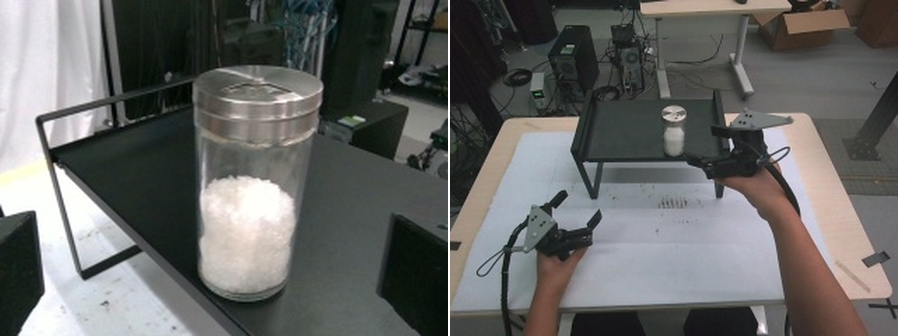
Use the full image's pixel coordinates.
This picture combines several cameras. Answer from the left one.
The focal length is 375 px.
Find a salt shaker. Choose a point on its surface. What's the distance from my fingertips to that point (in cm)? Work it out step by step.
Where the fingertips would meet: pixel (204, 227), depth ≈ 11.2 cm
Salt shaker: pixel (253, 184), depth ≈ 14.4 cm
Ahead = object depth - fingertip depth = 14.4 - 11.2 = 3.2 cm
Right of the fingertips ≈ 2.1 cm
Down from the fingertips ≈ -1.5 cm
Total distance = sqrt(ahead^2 + right^2 + down^2) = sqrt(3.2^2 + 2.1^2 + (-1.5)^2) = 4.1 cm
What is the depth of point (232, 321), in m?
0.175
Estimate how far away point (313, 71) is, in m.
2.230
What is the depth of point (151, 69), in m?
2.173
